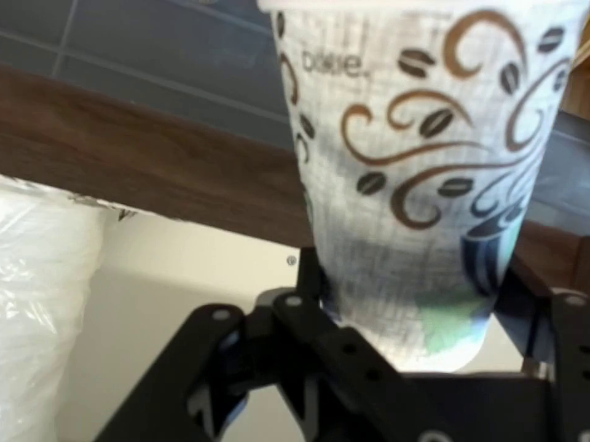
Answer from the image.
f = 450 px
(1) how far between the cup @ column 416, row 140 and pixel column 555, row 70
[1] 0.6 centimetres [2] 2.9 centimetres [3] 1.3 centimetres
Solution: [2] 2.9 centimetres
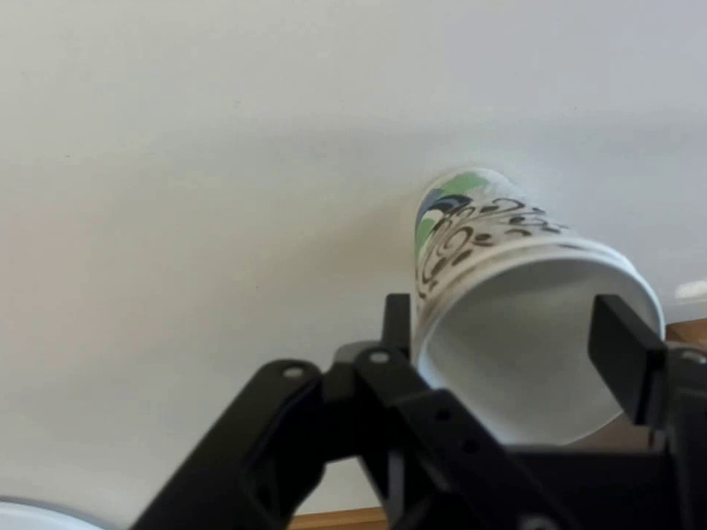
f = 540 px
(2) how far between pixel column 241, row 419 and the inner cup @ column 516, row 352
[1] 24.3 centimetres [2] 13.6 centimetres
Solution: [2] 13.6 centimetres
